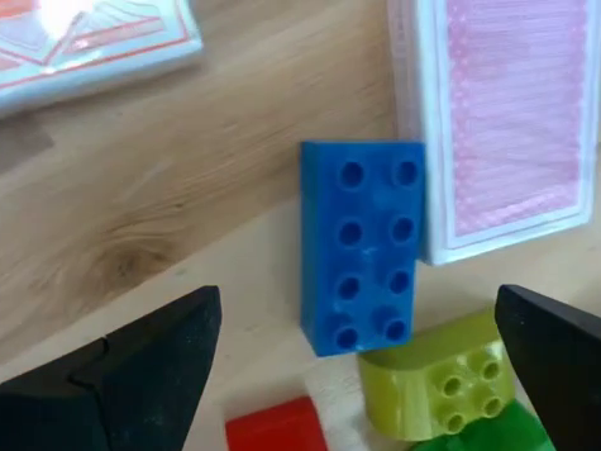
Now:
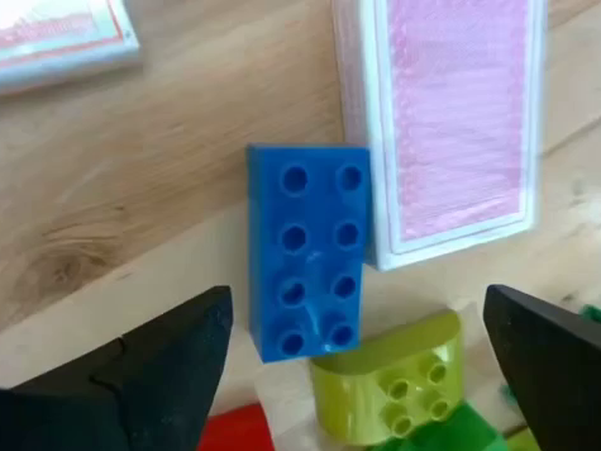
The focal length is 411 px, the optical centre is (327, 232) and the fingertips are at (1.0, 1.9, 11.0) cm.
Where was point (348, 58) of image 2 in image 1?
[403, 51]
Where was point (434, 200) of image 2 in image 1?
[489, 194]
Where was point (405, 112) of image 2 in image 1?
[461, 104]
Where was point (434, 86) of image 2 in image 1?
[490, 78]
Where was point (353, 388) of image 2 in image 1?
[403, 383]
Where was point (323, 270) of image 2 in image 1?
[377, 265]
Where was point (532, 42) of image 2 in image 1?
[593, 28]
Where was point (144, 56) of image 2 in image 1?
[206, 55]
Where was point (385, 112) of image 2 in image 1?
[441, 105]
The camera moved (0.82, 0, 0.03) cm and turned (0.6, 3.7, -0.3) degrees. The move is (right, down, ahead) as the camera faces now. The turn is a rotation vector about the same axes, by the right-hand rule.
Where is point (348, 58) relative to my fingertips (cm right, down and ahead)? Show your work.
Same point in image 1: (403, 51)
Lens distortion: small
Corrected for the turn = (403, 51) rotated by (-0.6, -3.7, 0.3) degrees = (376, 58)
Shift in x = 376 - 348 = 28 px
Pixels from centre = 376 - 327 = 49 px
Depth = (focal length * move right - pixels from centre * move ahead) / shift = (411 * 0.82 - 49 * 0.03) / 28 = (337.02 - 1.47) / 28 = 335.55 / 28 = 12.0 cm
Right of the camera = (x - centre x) * depth / focal length = (348 - 327) * 12.0 / 411 = 0.6 cm
Down from the camera = (y - centre y) * depth / focal length = (58 - 232) * 12.0 / 411 = -5.1 cm
From the fingertips = (right, down, depth) - fingertips = (0.6, -5.1, 12.0) - (1.0, 1.9, 11.0) = (-0.4, -7.0, 1.0) cm
Between the fingers? no
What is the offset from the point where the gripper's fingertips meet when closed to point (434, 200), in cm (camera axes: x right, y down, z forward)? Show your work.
Same point in image 1: (489, 194)
Lens distortion: small
Corrected for the turn = (489, 194) rotated by (-0.6, -3.7, 0.3) degrees = (459, 200)
Shift in x = 459 - 434 = 25 px
Pixels from centre = 459 - 327 = 132 px
Depth = (focal length * move right - pixels from centre * move ahead) / shift = (411 * 0.82 - 132 * 0.03) / 25 = (337.02 - 3.96) / 25 = 333.06 / 25 = 13.3 cm
Right of the camera = (x - centre x) * depth / focal length = (434 - 327) * 13.3 / 411 = 3.5 cm
Down from the camera = (y - centre y) * depth / focal length = (200 - 232) * 13.3 / 411 = -1.0 cm
From the fingertips = (right, down, depth) - fingertips = (3.5, -1.0, 13.3) - (1.0, 1.9, 11.0) = (2.5, -2.9, 2.3) cm
Between the fingers? no
